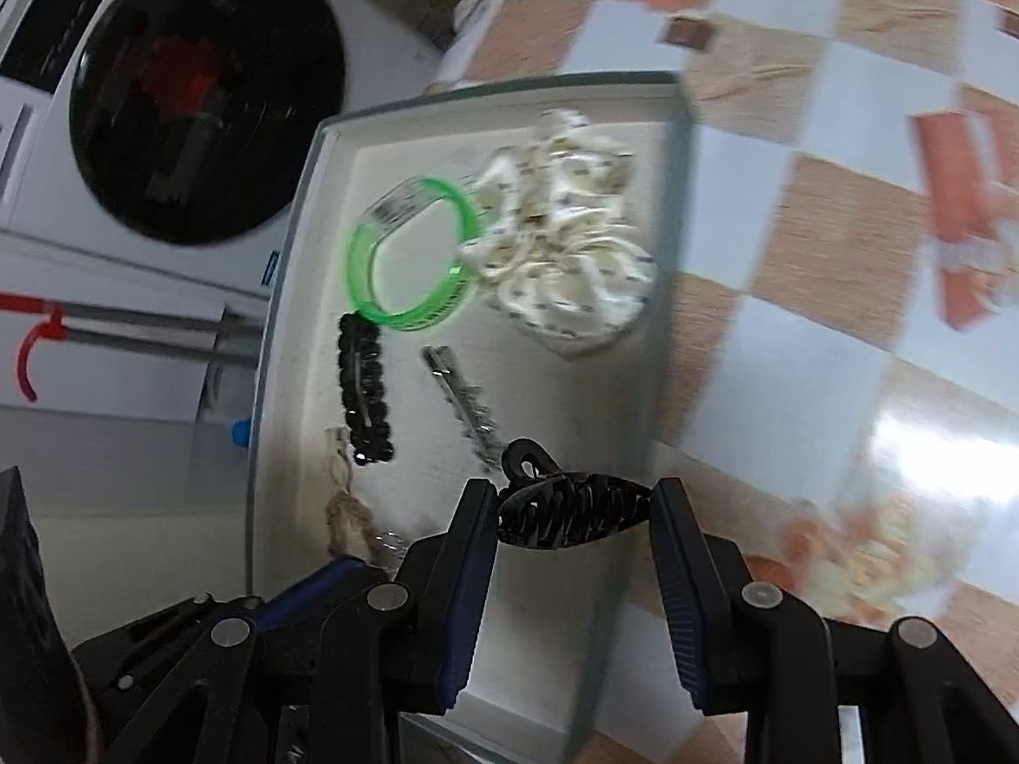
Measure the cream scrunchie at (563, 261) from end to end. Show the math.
Physical size: about 7.9 cm
Endpoints: (504, 311), (631, 155)
Size in pixels = sqrt((631 - 504)^2 + (311 - 155)^2) = 201 px
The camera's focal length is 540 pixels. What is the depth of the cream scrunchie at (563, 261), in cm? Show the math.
Distance from the camera = focal length * physical size / size in pixels = 540 * 7.9 / 201 = 21.2 cm
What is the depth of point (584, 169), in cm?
19.5
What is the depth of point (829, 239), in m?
0.188
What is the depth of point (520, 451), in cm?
13.6
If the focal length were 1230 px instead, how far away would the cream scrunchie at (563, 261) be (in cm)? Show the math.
Distance from the camera = focal length * physical size / size in pixels = 1230 * 7.9 / 201 = 48.3 cm
